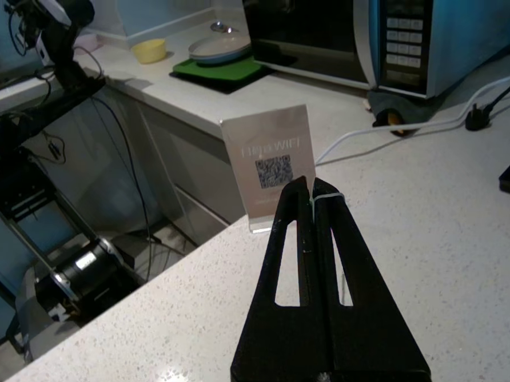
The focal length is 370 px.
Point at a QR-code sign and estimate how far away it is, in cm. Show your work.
Position in the image: (273, 167)
Edges: (258, 174), (291, 168)
Size in the image = sqrt((291 - 258)^2 + (174 - 168)^2) = 34 px
True size: about 4.0 cm
Distance = focal length * true size / size in the image = 370 * 4.0 / 34 = 43.5 cm
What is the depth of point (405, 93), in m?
0.63
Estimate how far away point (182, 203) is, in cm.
140.3
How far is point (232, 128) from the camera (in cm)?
40.9
